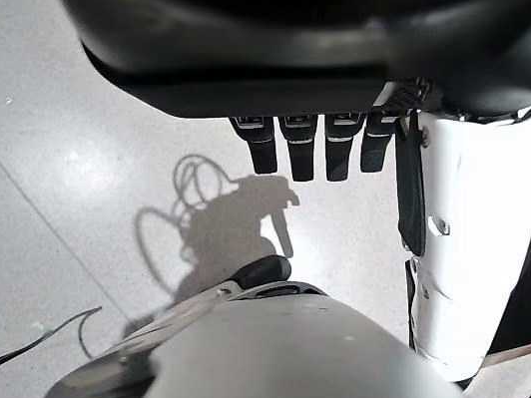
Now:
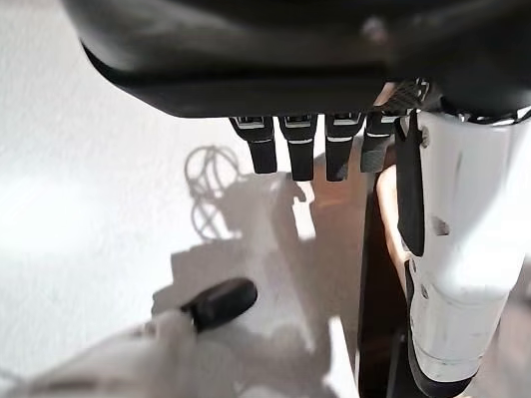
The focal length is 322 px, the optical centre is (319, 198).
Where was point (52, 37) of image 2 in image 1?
out of view
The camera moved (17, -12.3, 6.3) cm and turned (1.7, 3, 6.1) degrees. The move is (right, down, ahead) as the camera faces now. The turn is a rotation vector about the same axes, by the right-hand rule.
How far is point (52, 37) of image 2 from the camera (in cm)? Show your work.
Match in image 1: out of view, so can't triangulate
Depth by eye ≈ 52.7 cm
